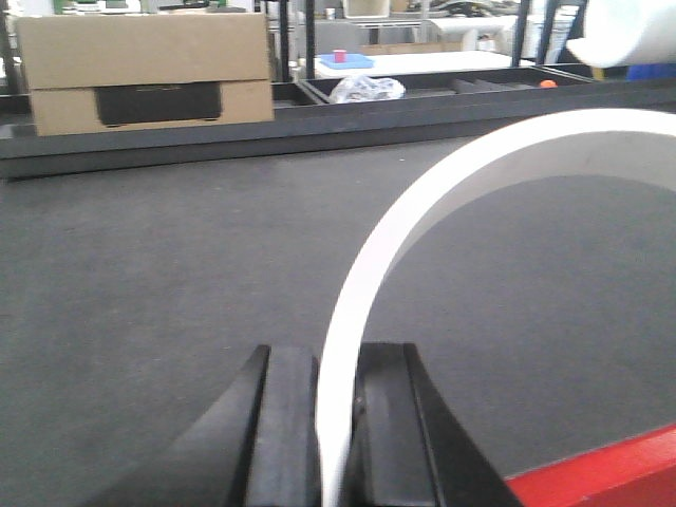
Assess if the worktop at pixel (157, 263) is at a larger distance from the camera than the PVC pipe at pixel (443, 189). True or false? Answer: true
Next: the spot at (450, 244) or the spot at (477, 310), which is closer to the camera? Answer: spot at (477, 310)
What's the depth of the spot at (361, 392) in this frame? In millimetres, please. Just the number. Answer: 93
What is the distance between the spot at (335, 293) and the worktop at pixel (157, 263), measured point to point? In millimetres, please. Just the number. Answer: 264
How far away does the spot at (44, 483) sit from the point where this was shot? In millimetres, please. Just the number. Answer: 419
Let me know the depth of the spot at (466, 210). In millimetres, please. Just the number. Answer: 802
